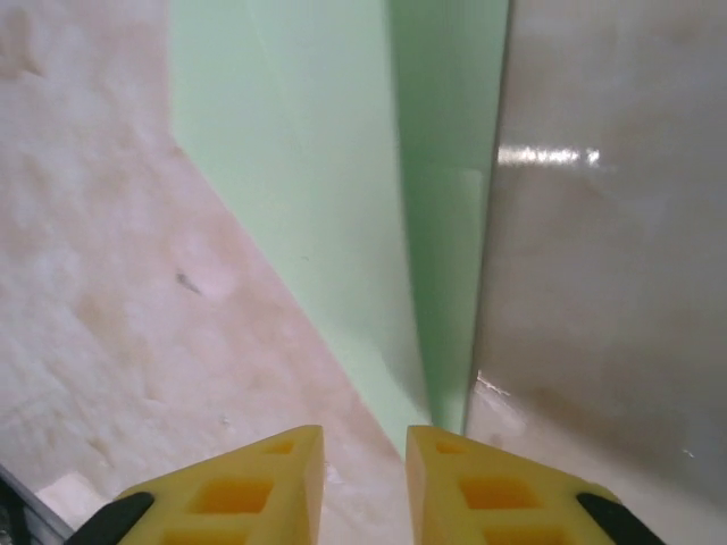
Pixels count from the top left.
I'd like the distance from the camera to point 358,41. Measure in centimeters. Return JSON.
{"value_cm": 10.0}
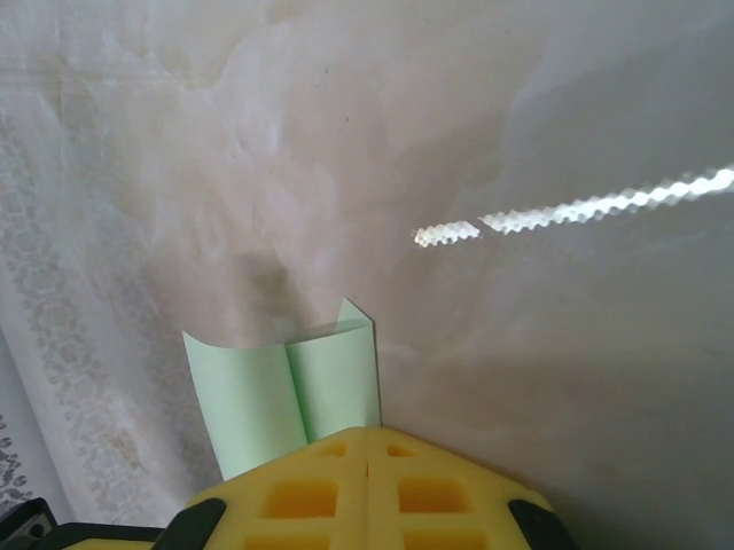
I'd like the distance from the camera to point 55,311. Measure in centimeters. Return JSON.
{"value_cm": 29.8}
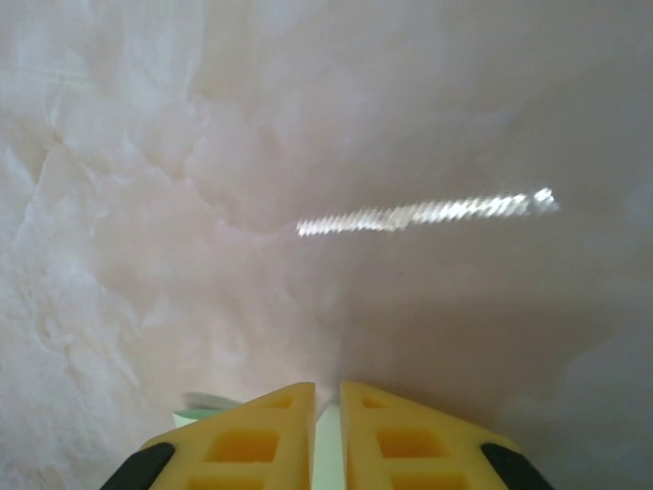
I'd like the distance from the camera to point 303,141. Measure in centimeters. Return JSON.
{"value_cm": 8.8}
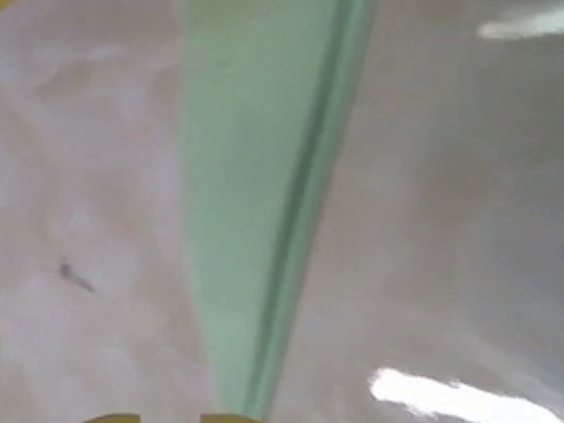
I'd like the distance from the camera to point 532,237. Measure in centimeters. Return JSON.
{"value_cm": 11.6}
